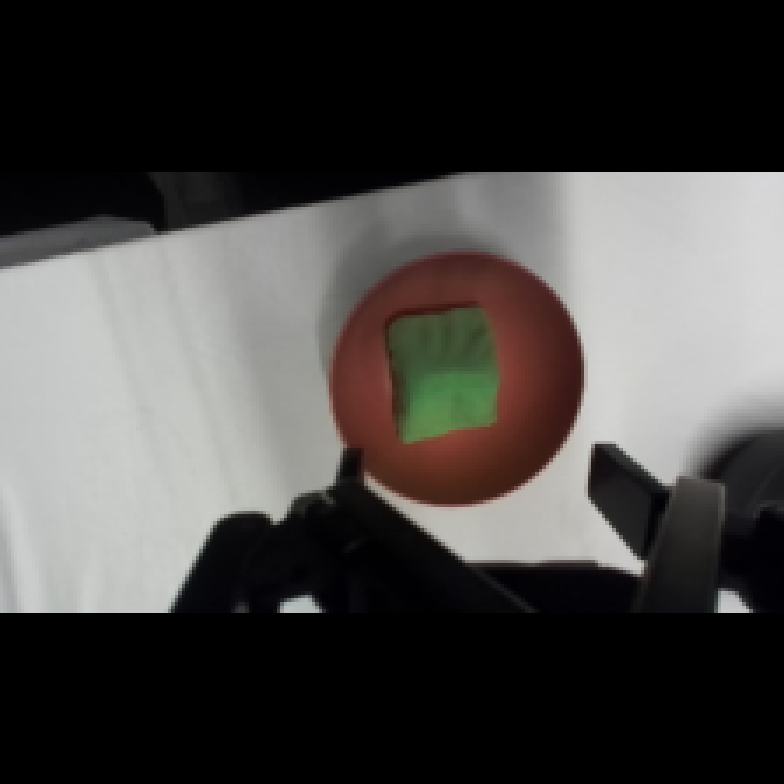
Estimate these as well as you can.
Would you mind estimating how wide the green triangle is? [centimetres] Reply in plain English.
Probably around 7.3 cm.
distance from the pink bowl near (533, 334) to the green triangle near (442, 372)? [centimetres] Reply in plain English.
Roughly 7.5 cm.
